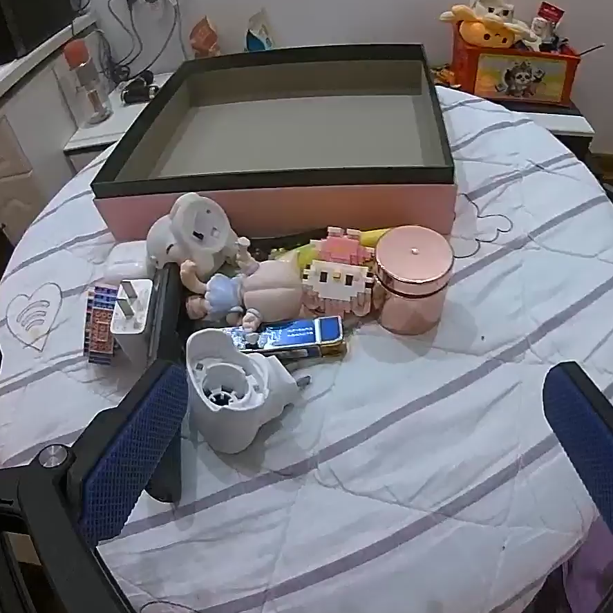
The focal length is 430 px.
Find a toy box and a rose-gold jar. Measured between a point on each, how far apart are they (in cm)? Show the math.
Toy box: at (295, 140), depth ≈ 40.6 cm
Rose-gold jar: at (414, 259), depth ≈ 23.7 cm
Difference across the image ≈ 14.5 cm
Depth difference = 40.6 - 23.7 = 16.9 cm
Straight-line distance = sqrt(difference across the image^2 + depth difference^2) = sqrt(14.5^2 + 16.9^2) = 22.3 cm
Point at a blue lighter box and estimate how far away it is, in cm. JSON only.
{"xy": [291, 340], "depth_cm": 24.5}
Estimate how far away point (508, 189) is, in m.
0.345
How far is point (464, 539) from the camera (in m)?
0.169
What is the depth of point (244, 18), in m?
1.128
